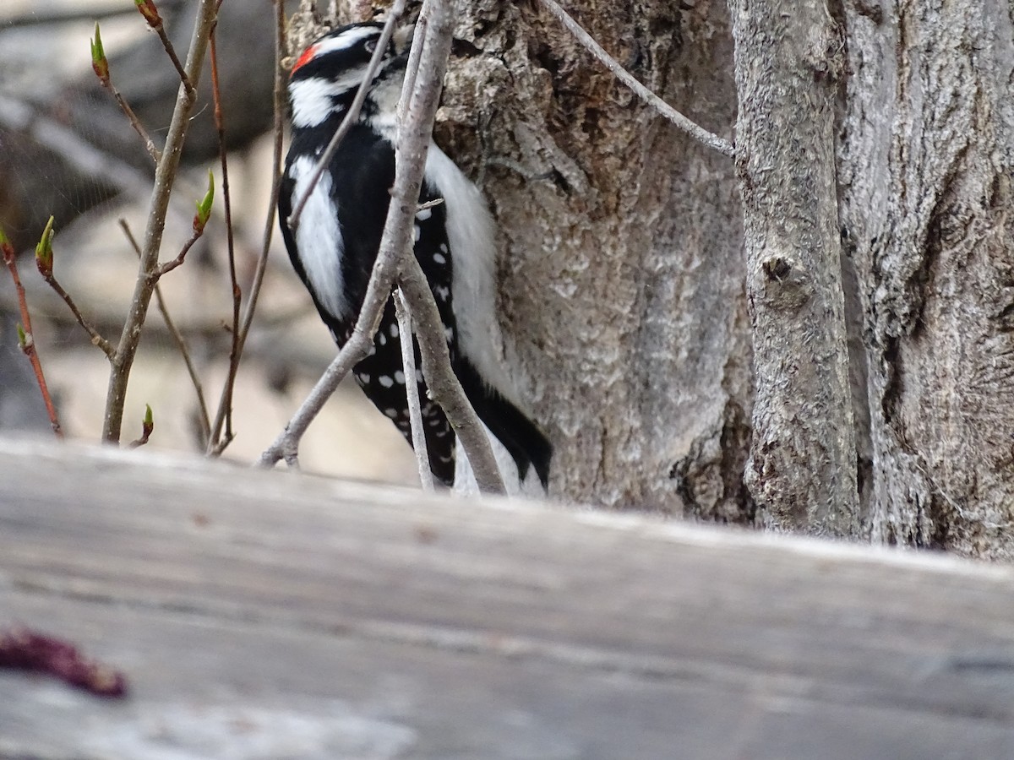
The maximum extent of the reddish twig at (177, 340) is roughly 7 cm.
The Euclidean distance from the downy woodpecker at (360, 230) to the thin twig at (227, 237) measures 7 cm.
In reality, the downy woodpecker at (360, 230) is 6 cm wide.
